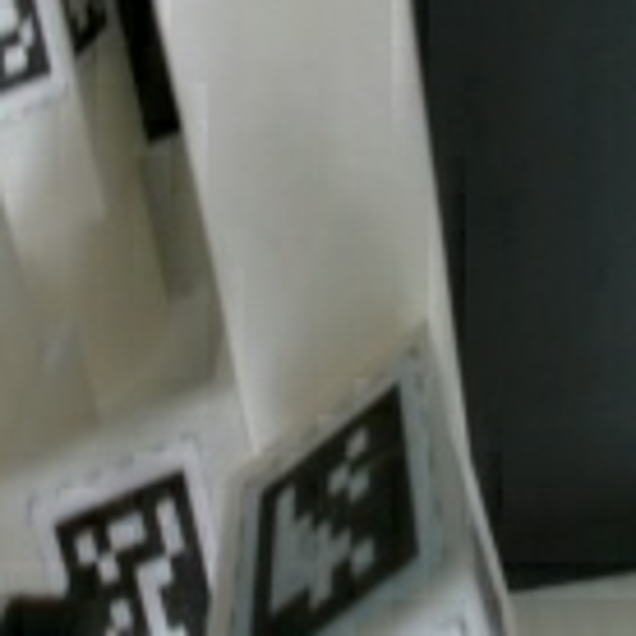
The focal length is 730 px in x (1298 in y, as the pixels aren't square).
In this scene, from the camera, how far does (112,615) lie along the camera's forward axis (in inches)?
4.49

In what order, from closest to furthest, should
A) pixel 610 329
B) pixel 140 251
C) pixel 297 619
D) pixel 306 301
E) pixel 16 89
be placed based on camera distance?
pixel 297 619 < pixel 306 301 < pixel 16 89 < pixel 140 251 < pixel 610 329

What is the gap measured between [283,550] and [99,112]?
0.354 ft

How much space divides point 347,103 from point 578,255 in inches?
5.17

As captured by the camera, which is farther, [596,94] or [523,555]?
[523,555]

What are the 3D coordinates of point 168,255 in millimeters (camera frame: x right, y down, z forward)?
(-40, -9, 198)

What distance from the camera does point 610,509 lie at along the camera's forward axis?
0.224m

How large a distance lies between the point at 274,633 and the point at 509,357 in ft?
0.480

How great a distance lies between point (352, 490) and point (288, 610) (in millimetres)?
11

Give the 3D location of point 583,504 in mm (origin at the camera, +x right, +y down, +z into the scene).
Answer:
(82, 33, 224)

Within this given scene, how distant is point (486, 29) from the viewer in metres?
0.190

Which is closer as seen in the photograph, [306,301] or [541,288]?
[306,301]

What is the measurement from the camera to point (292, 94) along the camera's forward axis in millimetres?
94

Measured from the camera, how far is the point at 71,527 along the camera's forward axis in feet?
0.363

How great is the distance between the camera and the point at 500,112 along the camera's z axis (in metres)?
0.195

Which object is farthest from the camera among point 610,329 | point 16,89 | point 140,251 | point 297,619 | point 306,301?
point 610,329

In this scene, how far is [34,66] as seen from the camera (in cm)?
16.5

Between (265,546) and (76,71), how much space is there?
102 millimetres

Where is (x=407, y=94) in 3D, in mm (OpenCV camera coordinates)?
(12, -16, 94)

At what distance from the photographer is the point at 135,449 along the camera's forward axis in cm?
10.8

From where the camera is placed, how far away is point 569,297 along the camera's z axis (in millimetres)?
208

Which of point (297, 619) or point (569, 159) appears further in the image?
point (569, 159)
